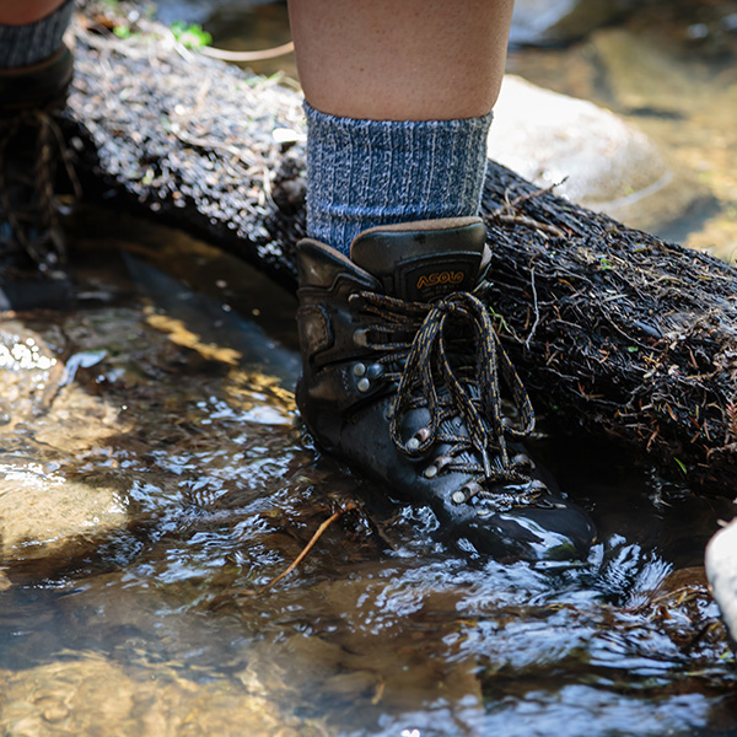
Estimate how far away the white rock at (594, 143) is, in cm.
208.5
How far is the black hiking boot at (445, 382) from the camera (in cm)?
137.1
